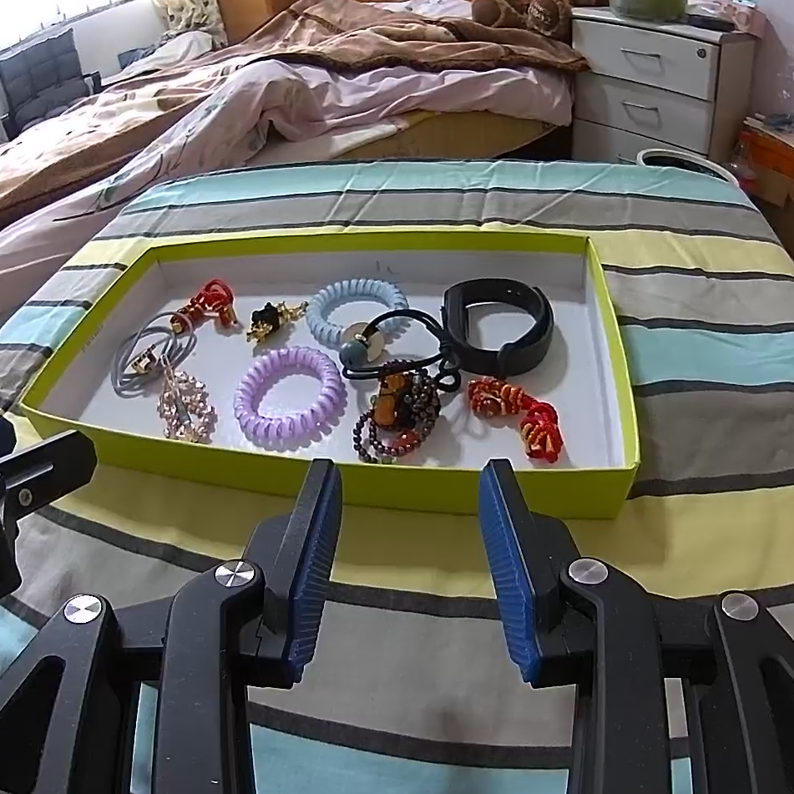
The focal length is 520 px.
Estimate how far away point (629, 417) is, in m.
0.17
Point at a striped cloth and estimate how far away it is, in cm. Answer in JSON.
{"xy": [412, 752], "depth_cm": 11.9}
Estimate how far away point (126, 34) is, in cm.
213.2
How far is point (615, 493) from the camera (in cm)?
16.1
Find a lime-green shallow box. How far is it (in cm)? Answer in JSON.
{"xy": [584, 379], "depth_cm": 22.6}
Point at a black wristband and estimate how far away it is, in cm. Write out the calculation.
Position in the image: (518, 356)
Endpoints: (445, 328), (553, 328)
Span in the image = 553 − 445 = 108 px
Real span ≈ 5.0 cm
Depth = focal length × real span / span in the image = 520 × 5.0 / 108 = 24.1 cm
